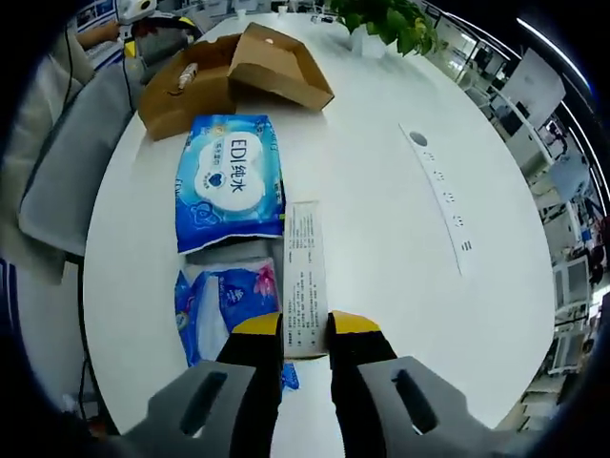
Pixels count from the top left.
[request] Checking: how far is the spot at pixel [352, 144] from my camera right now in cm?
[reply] 28.1
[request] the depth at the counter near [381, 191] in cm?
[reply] 25.3
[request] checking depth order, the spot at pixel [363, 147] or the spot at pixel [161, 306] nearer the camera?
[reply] spot at pixel [161, 306]
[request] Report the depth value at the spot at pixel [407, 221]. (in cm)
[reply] 24.0
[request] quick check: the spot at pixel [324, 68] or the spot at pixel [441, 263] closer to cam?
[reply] spot at pixel [441, 263]
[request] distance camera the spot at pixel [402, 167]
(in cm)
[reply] 27.6
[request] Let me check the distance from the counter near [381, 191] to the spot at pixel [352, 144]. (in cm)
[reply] 8.7
